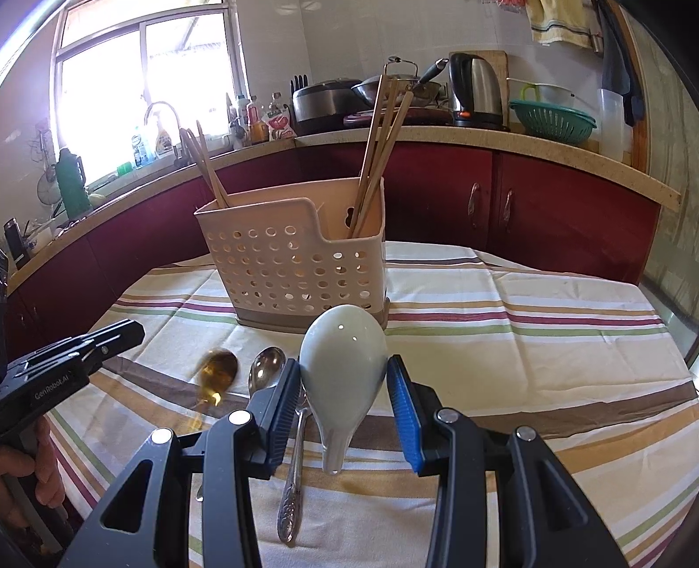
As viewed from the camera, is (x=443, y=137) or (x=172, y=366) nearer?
(x=172, y=366)

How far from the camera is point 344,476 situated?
0.16 metres

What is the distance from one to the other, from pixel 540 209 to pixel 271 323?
544 mm

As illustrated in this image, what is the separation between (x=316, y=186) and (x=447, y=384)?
226mm

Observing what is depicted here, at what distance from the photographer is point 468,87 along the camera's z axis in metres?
0.52

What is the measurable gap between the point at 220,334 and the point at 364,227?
0.703ft

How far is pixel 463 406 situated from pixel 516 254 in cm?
47.2

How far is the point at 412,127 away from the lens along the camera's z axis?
0.56 metres

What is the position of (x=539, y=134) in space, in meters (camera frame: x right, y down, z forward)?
(0.576, -0.460, 0.571)

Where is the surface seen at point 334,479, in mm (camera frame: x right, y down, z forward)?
(-10, 139, 157)

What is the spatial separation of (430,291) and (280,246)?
0.629ft

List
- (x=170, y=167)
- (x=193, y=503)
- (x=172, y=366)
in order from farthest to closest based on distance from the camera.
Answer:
(x=170, y=167) > (x=172, y=366) > (x=193, y=503)

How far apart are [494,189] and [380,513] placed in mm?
588

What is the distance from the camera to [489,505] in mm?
119

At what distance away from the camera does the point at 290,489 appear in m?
0.15

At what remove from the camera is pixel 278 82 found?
1.26 metres

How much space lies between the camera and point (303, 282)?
0.854ft

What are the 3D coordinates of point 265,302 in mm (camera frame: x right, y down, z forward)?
(-91, 19, 284)

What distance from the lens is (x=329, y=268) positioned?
243mm

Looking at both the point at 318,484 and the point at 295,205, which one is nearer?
the point at 318,484

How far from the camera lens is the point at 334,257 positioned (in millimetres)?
236

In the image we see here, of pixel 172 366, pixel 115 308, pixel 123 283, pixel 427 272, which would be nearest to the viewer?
pixel 172 366

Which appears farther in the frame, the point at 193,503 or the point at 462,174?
the point at 462,174
